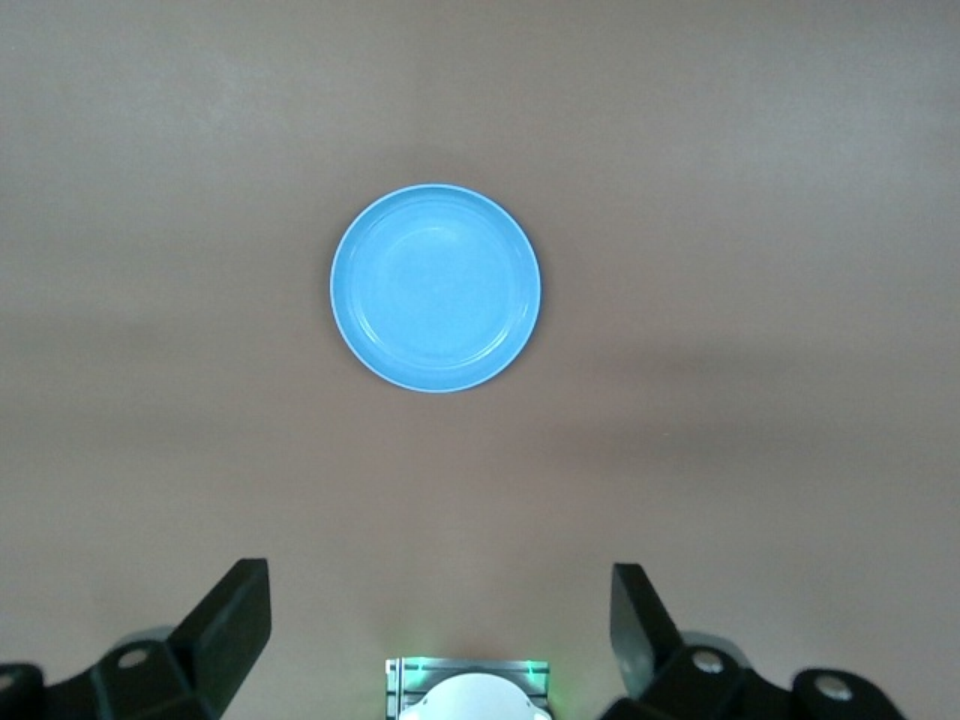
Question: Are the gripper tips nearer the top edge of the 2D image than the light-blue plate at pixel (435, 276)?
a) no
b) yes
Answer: a

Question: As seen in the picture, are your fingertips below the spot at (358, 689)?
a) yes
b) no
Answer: b

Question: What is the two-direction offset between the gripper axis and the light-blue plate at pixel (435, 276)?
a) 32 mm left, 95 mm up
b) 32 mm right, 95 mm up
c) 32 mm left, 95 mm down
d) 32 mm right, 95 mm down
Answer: a

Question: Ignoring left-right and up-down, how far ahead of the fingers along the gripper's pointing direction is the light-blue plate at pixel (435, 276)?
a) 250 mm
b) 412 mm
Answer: b

